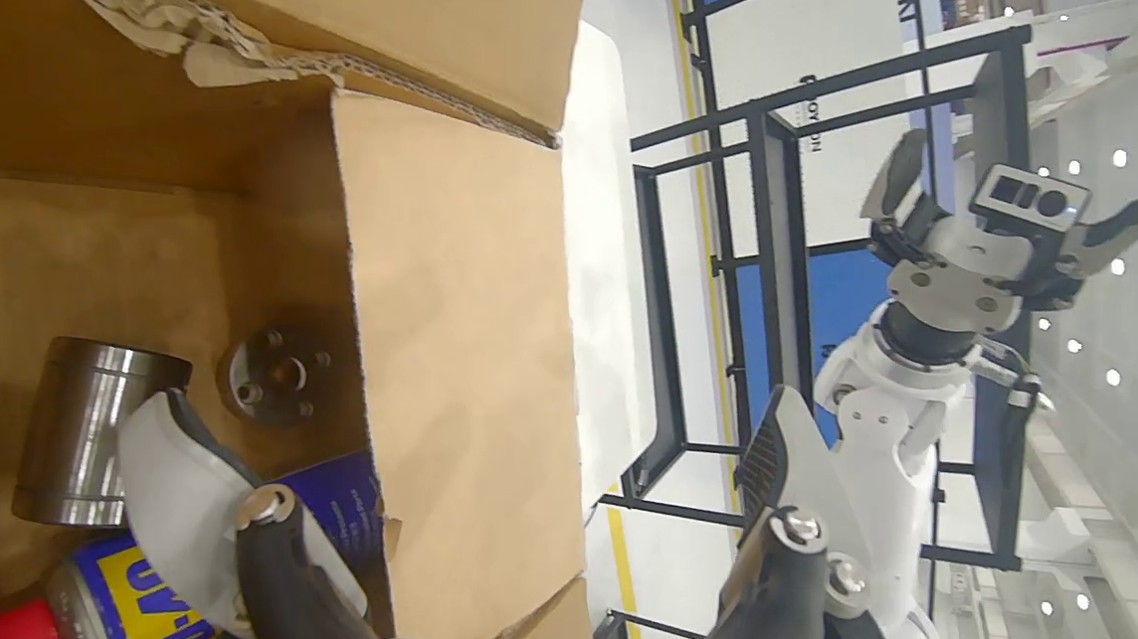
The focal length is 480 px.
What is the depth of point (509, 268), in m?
0.21
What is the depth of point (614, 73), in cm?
64.4
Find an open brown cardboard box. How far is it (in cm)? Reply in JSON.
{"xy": [449, 287], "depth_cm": 18.7}
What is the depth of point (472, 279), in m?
0.20
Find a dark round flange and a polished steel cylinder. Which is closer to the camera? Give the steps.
Dark round flange: pixel (276, 377), depth ~ 26.2 cm
Polished steel cylinder: pixel (92, 434), depth ~ 17.4 cm
Compare the depths: 17.4 < 26.2
Closer to the camera: polished steel cylinder
